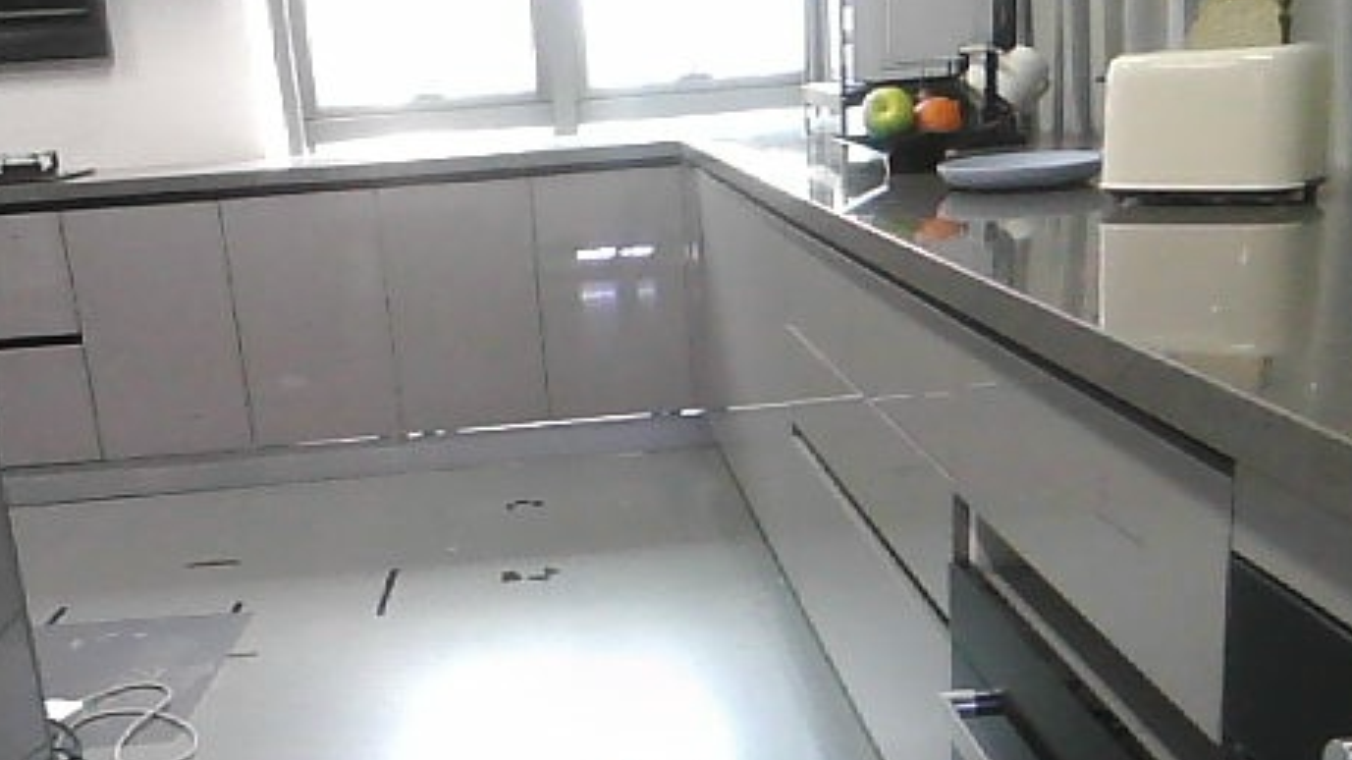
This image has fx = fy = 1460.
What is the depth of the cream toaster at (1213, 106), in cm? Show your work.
Real size ≈ 14.3 cm
Edges: (1213, 51), (1213, 192)
Apparent size = 192 − 51 = 141 px
Distance from the camera = focal length × real size ÷ apparent size = 1460 × 14.3 ÷ 141 = 148.1 cm
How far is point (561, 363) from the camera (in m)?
3.903
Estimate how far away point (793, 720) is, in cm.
229.4
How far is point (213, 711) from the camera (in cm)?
250.4
